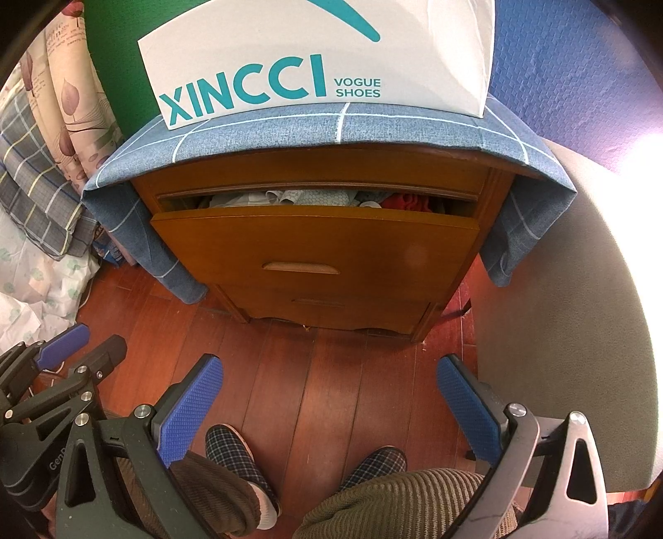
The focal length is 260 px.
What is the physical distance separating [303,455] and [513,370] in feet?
1.383

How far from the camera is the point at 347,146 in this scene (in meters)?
0.151

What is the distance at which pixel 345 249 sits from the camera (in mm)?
273

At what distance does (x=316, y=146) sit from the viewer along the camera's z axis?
14.9 centimetres

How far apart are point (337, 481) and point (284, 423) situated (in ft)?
0.556

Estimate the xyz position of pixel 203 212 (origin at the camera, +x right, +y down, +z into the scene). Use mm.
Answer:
(-145, -77, 256)

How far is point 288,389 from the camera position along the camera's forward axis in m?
0.514

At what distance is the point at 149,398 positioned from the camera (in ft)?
1.647

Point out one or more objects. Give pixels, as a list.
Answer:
- grey seat (559, 332)
- white shoe-shop bag (314, 54)

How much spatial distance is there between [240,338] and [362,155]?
20.49 inches

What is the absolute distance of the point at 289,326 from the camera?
1.951 feet

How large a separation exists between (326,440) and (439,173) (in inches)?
19.85

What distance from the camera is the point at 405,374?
0.516 meters

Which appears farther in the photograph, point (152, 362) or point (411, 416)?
point (152, 362)

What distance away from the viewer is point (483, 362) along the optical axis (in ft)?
1.261

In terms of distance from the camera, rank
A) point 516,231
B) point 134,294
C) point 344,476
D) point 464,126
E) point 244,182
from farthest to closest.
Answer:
1. point 134,294
2. point 344,476
3. point 244,182
4. point 516,231
5. point 464,126

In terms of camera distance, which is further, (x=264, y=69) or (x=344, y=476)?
(x=344, y=476)

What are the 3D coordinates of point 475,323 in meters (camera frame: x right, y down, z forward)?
(0.285, 0.083, 0.442)
